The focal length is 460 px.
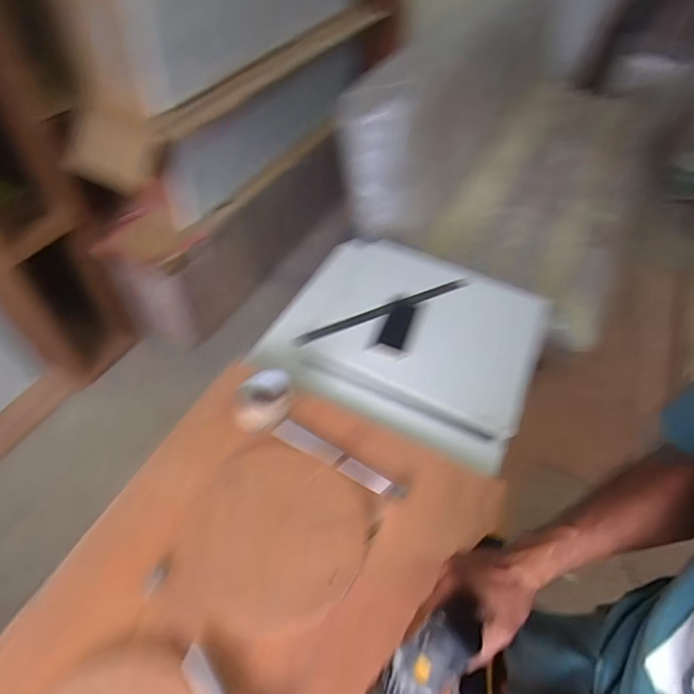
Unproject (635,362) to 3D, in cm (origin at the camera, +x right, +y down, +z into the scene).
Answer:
(95.1, 5.2, 152.6)

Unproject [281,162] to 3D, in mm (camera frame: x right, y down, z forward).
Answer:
(-212, -595, 1497)

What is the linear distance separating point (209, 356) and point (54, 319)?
516mm

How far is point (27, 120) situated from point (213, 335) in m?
0.830

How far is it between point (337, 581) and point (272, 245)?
127.9cm

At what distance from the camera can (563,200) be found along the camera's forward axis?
157.6 cm

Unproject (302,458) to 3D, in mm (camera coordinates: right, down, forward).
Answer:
(-72, 180, 755)

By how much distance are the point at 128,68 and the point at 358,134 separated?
21.30 inches

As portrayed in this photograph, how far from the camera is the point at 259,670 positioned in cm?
57.3

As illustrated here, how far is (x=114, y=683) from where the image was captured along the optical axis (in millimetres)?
555

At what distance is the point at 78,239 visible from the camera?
1294 mm

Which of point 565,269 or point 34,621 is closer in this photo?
point 34,621

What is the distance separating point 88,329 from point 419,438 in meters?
1.128

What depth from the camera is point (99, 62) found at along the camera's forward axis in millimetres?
1033

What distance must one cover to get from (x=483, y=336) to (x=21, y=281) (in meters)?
1.210

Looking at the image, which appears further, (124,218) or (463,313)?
(124,218)

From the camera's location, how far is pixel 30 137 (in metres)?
1.108

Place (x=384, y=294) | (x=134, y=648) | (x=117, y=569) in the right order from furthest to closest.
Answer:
1. (x=384, y=294)
2. (x=117, y=569)
3. (x=134, y=648)

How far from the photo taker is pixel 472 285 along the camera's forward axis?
1.079m

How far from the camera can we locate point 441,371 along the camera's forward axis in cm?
96.9

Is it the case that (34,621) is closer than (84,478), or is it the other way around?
(34,621)

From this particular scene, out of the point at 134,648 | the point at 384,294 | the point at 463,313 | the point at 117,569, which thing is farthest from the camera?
the point at 384,294

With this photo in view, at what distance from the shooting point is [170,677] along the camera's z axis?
0.576 meters
